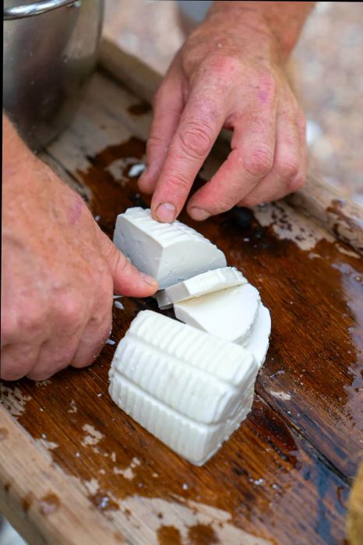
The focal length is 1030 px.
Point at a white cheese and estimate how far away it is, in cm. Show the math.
Pixel: (182, 384)
Opposite edges: (123, 339), (237, 426)
Size in pixels = √((237 − 123)² + (426 − 339)²) = 143 px
Real size ≈ 8.0 cm
Depth = focal length × real size ÷ size in pixels = 1030 × 8.0 ÷ 143 = 57.6 cm
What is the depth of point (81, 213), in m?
0.59
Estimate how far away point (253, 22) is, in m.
0.78
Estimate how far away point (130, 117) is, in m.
0.80
